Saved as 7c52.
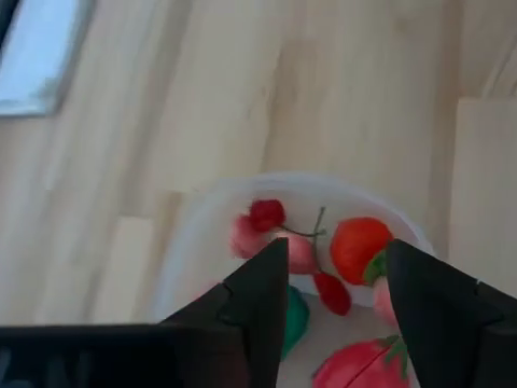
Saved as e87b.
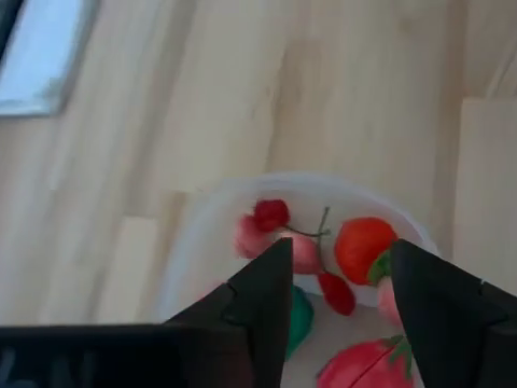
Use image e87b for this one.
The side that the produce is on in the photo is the right.
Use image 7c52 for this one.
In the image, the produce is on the right.
